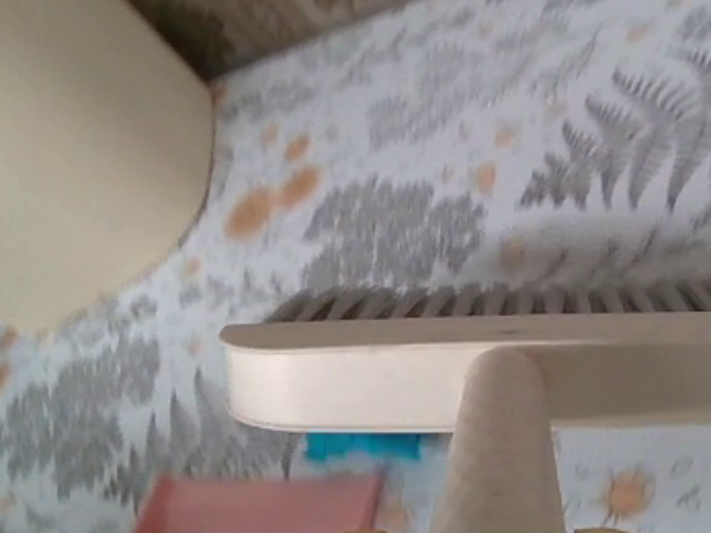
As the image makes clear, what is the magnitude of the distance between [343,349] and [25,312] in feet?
1.49

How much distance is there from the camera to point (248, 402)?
216 mm

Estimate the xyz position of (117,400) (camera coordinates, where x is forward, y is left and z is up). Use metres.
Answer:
(0.518, 0.144, -0.082)

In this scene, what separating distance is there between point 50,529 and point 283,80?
335 mm

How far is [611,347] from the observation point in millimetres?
188

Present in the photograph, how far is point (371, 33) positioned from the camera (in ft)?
1.86

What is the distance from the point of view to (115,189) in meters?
0.53

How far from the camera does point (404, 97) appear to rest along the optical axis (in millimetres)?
503

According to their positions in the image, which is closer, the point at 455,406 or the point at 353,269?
the point at 455,406

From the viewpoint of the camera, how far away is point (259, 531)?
1.285ft

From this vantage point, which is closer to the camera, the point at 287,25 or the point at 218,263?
the point at 218,263

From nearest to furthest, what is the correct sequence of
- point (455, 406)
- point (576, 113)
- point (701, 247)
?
point (455, 406) < point (701, 247) < point (576, 113)

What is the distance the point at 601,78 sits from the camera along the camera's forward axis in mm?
408

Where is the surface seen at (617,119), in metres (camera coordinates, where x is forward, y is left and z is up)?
(0.387, -0.131, 0.074)

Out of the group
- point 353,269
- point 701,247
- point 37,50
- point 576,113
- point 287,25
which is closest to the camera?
point 701,247

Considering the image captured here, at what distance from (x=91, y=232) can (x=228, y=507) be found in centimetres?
21.7

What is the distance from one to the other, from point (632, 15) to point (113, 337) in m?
0.39

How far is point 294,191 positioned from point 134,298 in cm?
13.8

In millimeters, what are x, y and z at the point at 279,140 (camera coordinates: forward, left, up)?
(565, 50, 87)

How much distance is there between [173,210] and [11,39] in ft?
0.47

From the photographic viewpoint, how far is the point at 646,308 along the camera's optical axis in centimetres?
21.4

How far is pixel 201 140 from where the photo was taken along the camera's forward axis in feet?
1.96

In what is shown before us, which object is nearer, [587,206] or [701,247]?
[701,247]
